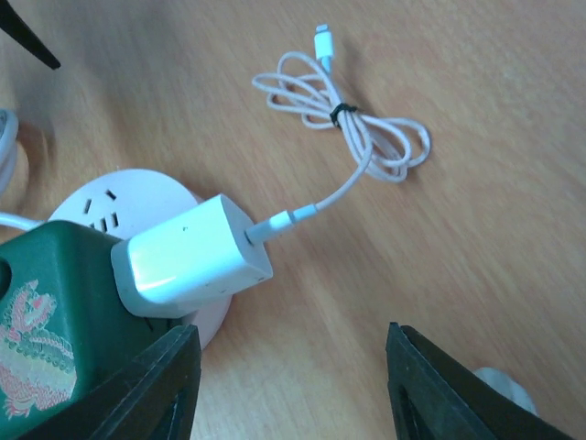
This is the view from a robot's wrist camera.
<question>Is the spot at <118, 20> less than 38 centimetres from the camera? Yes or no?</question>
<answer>Yes</answer>
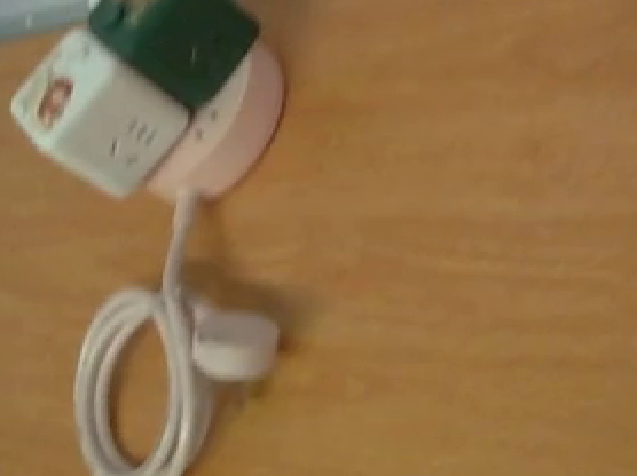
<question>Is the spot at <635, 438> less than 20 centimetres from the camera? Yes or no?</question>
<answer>No</answer>
